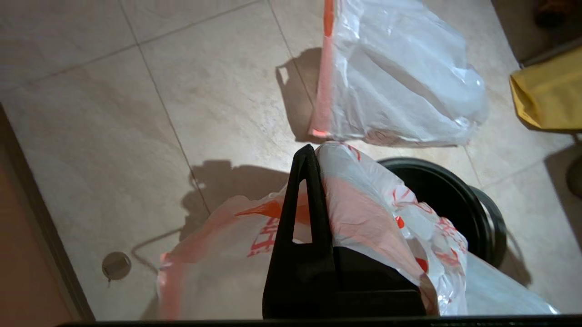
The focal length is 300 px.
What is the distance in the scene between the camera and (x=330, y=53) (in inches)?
15.12

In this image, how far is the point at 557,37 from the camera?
72.9 centimetres

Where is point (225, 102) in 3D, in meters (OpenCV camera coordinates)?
(-0.144, -0.146, 0.659)

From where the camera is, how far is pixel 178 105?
2.133 ft

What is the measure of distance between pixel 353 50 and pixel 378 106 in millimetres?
109

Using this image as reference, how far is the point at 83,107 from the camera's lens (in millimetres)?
634

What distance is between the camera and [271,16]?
2.206 ft

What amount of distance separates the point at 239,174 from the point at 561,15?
0.846 meters

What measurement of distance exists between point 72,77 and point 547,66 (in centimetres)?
101.9

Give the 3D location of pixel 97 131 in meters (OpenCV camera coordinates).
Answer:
(-0.414, -0.078, 0.635)

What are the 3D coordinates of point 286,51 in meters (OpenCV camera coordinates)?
(-0.008, -0.268, 0.674)

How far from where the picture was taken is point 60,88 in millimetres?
631

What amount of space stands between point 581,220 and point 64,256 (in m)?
1.199

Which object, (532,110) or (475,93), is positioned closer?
(475,93)

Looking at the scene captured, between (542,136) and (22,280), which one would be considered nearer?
(22,280)

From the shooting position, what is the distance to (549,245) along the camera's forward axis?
0.719 m

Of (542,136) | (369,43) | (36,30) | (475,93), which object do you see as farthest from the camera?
(542,136)

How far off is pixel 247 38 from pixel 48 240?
0.593 m

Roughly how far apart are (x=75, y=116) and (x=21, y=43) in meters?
0.188

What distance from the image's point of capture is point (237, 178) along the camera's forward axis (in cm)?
65.8

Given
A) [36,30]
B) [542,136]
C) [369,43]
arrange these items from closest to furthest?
[369,43], [36,30], [542,136]

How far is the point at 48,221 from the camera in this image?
0.614 meters
